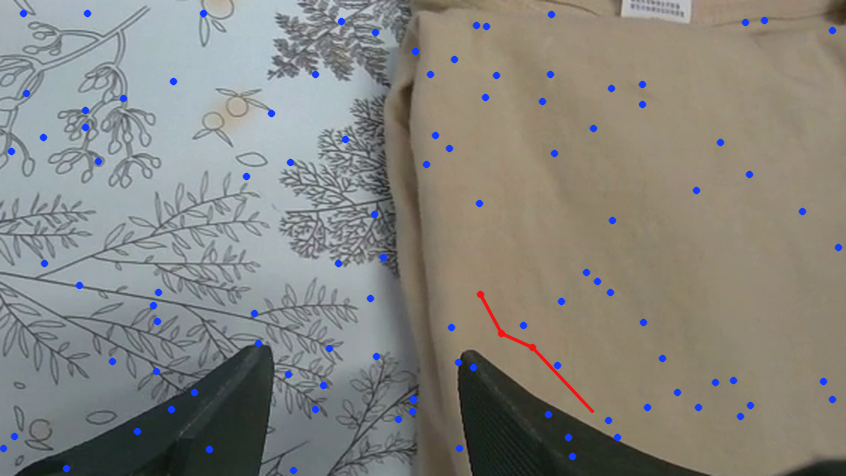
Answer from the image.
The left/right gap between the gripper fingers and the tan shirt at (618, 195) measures 8 centimetres right.
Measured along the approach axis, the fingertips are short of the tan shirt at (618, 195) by 6 centimetres.
